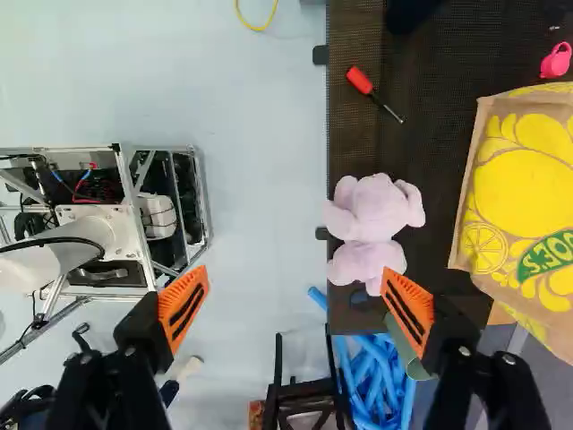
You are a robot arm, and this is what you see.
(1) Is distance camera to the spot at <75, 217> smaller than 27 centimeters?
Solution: No
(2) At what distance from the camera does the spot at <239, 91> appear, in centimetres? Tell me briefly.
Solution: Roughly 100.5 centimeters from the viewpoint.
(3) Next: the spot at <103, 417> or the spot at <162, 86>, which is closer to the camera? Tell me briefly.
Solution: the spot at <103, 417>
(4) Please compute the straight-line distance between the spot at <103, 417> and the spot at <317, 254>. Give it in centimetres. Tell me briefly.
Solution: 119.7 centimeters
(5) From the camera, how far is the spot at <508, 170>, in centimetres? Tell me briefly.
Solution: 42.0 centimeters from the camera.
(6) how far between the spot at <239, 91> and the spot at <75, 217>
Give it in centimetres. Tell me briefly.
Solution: It comes to 81.3 centimeters.
